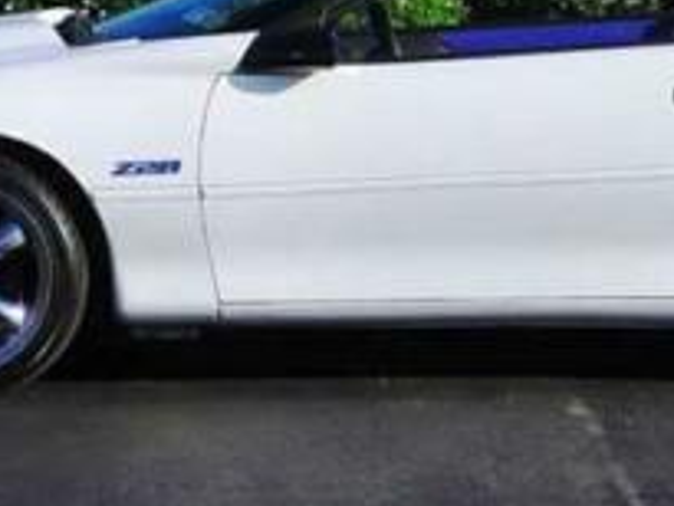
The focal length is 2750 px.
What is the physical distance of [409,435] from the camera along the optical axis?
6721 mm

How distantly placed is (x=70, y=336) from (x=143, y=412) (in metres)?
0.27

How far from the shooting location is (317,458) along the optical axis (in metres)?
6.48

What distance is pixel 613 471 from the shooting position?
248 inches

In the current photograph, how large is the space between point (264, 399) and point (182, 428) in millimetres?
418

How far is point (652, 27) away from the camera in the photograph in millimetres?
7249

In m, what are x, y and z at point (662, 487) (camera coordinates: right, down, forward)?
(0.73, 0.53, 6.14)

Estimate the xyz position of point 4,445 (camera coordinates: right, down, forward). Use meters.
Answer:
(-0.79, 0.46, 6.66)

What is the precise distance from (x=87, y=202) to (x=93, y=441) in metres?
0.69

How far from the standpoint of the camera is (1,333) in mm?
7119

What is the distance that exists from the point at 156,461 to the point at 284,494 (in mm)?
463

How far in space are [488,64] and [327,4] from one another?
0.45m

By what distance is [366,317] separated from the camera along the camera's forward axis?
7086mm

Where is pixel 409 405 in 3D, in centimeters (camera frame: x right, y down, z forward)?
(19, 39, 708)

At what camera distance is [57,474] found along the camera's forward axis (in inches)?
250

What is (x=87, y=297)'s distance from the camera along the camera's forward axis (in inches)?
279

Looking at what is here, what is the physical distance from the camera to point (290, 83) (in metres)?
7.04
